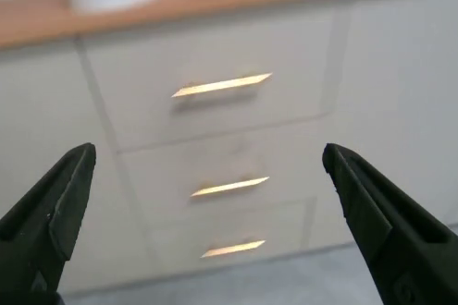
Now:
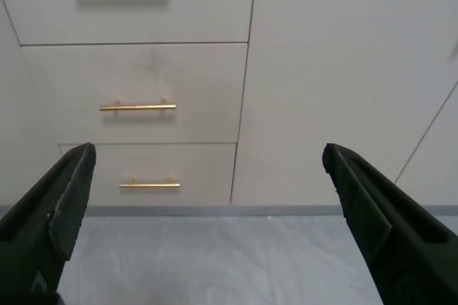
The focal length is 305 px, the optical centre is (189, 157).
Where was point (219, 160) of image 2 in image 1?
[295, 214]
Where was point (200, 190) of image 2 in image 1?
[275, 242]
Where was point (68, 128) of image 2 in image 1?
[159, 213]
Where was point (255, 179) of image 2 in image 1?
[327, 224]
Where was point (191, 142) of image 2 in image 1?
[271, 205]
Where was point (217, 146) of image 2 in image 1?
[295, 203]
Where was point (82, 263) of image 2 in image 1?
out of view
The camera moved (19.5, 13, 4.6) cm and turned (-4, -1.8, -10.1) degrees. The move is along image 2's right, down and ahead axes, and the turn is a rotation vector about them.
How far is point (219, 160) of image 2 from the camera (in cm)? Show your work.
In image 1: (295, 214)
Lens distortion: small
Corrected for the turn = (295, 214) rotated by (4, 1.8, 10.1) degrees = (295, 211)
Disparity in x = 295 − 219 = 76 px
Pixels from centre = 295 − 189 = 106 px
Depth = (focal length × move right − pixels from centre × move ahead) / disparity = (305 × 19.5 − 106 × 4.6) / 76 = (5947.5 − 487.6) / 76 = 5459.9 / 76 = 71.8 cm
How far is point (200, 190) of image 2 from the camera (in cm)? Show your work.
In image 1: (275, 242)
Lens distortion: small
Corrected for the turn = (275, 242) rotated by (4, 1.8, 10.1) degrees = (269, 235)
Disparity in x = 269 − 200 = 69 px
Pixels from centre = 269 − 189 = 80 px
Depth = (focal length × move right − pixels from centre × move ahead) / disparity = (305 × 19.5 − 80 × 4.6) / 69 = (5947.5 − 368) / 69 = 5579.5 / 69 = 80.9 cm
